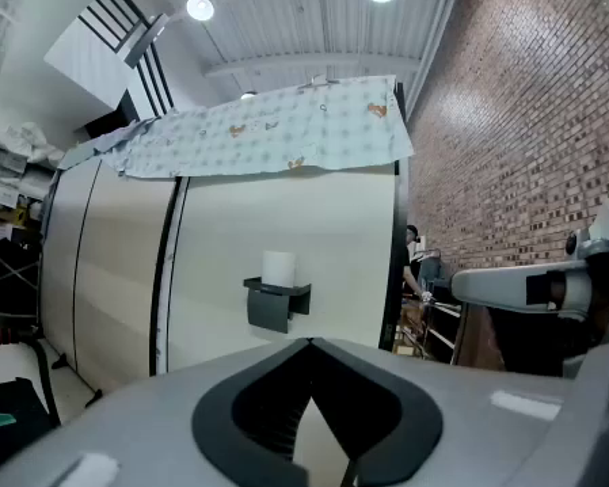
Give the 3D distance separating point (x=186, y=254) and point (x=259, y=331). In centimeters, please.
About 46.7 cm.
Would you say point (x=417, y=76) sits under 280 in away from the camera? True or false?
True.
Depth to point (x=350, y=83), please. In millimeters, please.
About 654 mm.
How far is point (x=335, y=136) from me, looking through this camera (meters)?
About 0.638 m.
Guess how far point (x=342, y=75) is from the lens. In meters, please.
About 4.153 m.
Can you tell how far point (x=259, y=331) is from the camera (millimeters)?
About 646 mm.
